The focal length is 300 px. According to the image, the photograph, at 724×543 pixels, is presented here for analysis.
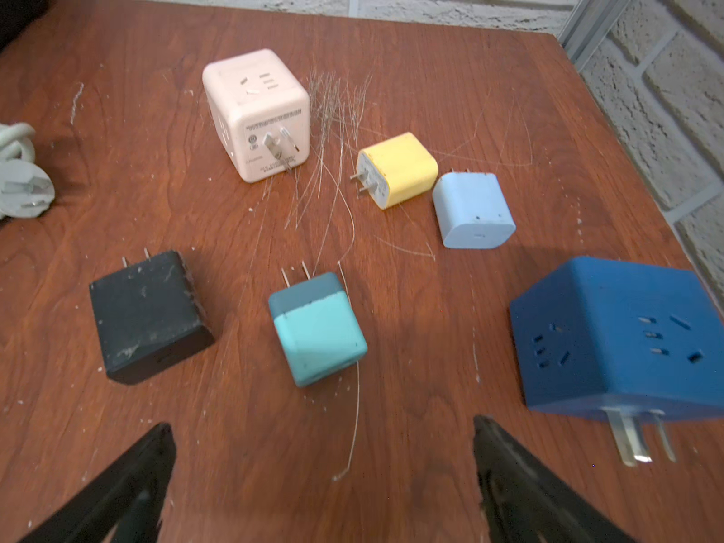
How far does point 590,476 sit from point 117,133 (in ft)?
1.202

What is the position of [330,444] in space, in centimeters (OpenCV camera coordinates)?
(-1.7, 8.1, 15.2)

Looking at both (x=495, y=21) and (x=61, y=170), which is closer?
(x=61, y=170)

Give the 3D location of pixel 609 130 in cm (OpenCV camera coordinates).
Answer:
(22.6, -12.2, 30.8)

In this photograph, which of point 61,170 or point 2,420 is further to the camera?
point 61,170

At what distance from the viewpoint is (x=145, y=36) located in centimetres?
27.6

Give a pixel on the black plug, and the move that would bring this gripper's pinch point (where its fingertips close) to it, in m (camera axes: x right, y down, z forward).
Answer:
(147,319), offset (-0.094, -0.028, 0.042)

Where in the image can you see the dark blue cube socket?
[631,338]

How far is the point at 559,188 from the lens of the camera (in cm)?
26.1

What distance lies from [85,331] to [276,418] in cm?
11.6

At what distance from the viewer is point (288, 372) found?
16.2 centimetres

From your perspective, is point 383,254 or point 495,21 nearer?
point 383,254

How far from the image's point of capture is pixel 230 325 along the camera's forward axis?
0.549ft

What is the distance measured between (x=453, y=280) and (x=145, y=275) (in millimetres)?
180

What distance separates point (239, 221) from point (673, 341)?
8.90 inches

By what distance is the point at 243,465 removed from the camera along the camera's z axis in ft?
0.460

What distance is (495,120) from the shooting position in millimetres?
289

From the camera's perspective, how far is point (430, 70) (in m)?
0.312

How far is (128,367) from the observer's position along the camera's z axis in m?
0.131
